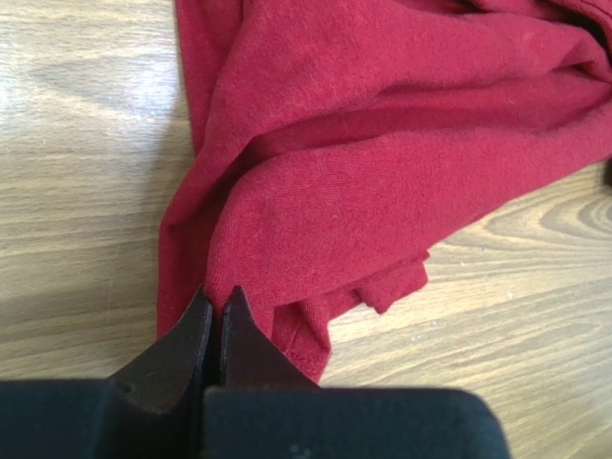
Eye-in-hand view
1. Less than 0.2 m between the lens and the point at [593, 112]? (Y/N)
N.
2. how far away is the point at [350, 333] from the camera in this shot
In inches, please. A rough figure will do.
Approx. 9 in.
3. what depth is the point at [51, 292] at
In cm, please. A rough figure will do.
Approx. 15 cm.
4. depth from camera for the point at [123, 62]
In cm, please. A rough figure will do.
Approx. 16 cm.
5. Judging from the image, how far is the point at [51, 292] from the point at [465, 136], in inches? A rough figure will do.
Approx. 7 in.
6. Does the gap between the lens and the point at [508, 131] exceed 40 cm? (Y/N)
N.
